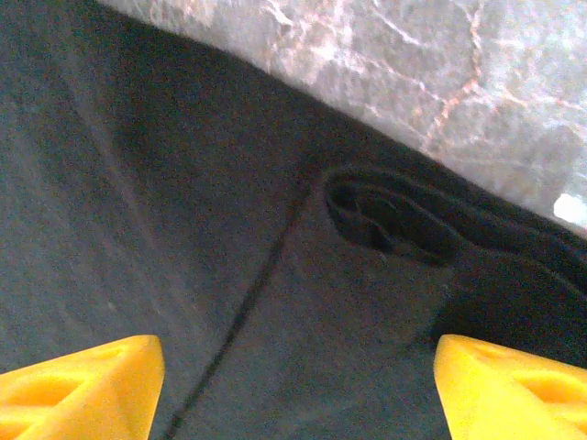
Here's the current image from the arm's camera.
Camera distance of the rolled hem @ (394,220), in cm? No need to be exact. It's about 9 centimeters away.
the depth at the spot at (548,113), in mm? Roughly 72 millimeters.
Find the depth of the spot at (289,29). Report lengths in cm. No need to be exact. The depth is 8 centimeters.
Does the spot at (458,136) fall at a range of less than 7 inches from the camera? yes
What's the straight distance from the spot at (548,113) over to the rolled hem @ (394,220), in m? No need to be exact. It comes to 0.04 meters.
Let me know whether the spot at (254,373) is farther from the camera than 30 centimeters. no
